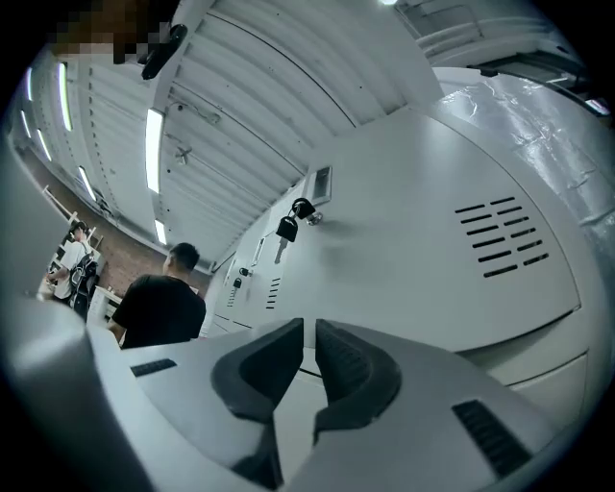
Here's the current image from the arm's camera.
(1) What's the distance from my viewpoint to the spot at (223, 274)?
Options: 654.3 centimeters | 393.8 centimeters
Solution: 393.8 centimeters
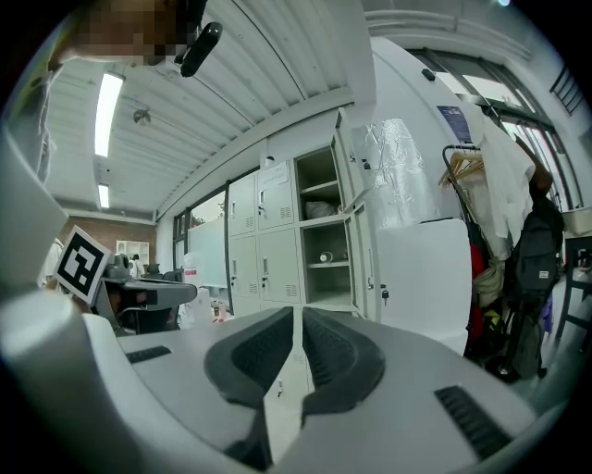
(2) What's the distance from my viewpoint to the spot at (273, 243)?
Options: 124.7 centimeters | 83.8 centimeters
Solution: 83.8 centimeters
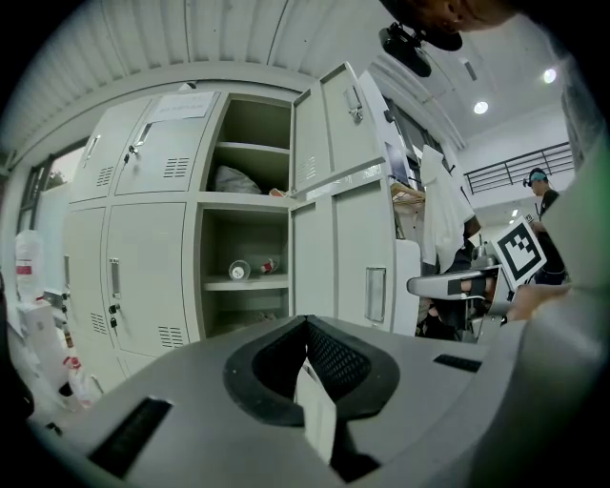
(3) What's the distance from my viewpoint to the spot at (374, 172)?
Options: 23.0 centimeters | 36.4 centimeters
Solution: 23.0 centimeters
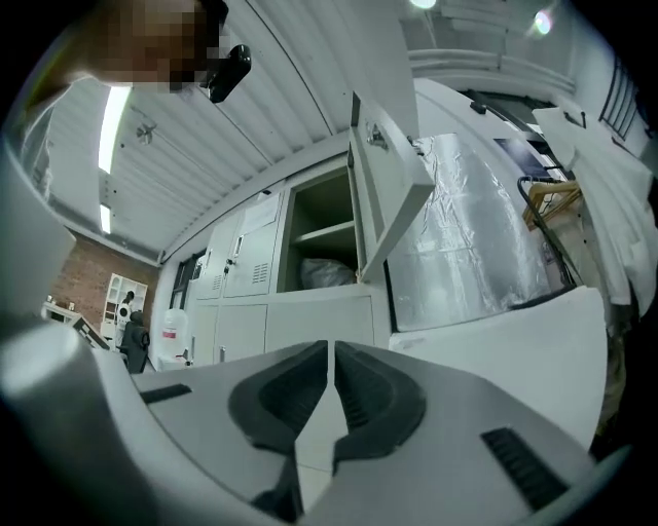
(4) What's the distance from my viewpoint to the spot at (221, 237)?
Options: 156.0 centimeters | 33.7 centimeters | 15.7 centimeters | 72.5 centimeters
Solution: 72.5 centimeters
